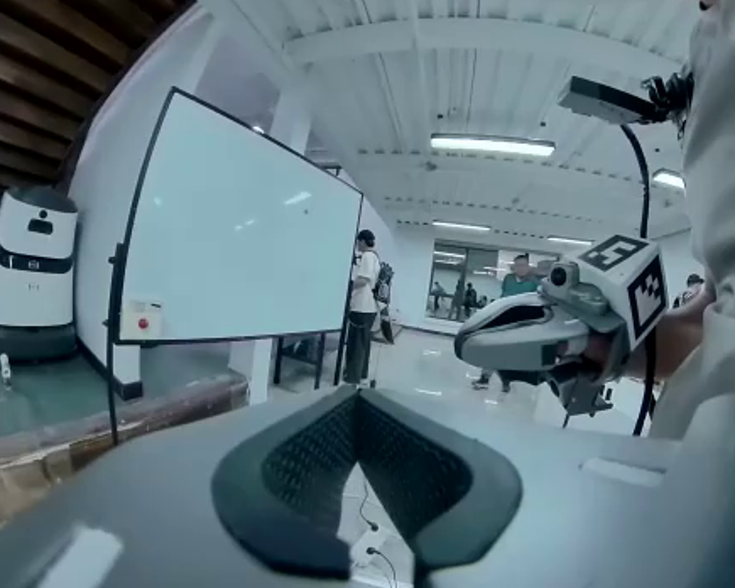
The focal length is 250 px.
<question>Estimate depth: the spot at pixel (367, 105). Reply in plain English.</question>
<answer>Depth: 7.1 feet.</answer>
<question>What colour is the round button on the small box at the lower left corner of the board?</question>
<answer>The round button is red.</answer>
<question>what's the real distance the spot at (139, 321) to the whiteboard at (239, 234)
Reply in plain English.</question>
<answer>Roughly 1.6 feet.</answer>
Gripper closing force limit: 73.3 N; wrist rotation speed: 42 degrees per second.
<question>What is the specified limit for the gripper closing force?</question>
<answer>73.3 N</answer>
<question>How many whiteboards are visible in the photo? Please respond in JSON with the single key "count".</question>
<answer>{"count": 1}</answer>
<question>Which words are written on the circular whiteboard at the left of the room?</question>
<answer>The whiteboard is rectangular rather than circular, and no writing is visible on it.</answer>
